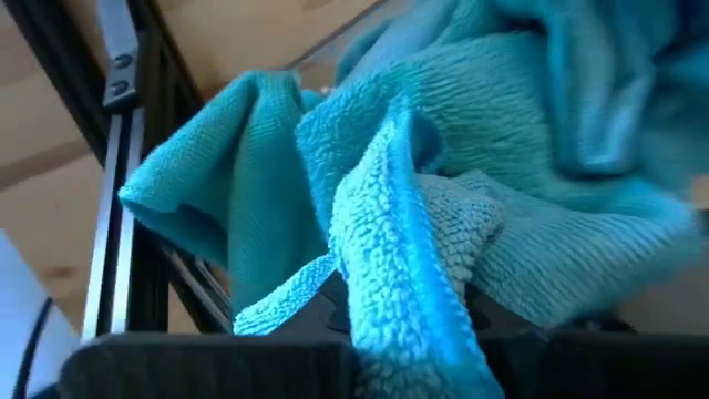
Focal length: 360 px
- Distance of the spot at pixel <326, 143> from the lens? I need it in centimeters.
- 11.7 cm
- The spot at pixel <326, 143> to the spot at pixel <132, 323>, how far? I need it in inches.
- 3.8 in
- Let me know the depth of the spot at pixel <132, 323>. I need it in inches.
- 5.1 in
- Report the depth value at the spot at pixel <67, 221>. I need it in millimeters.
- 267 mm
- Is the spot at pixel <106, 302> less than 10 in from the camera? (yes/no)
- yes
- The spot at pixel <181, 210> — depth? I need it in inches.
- 5.2 in
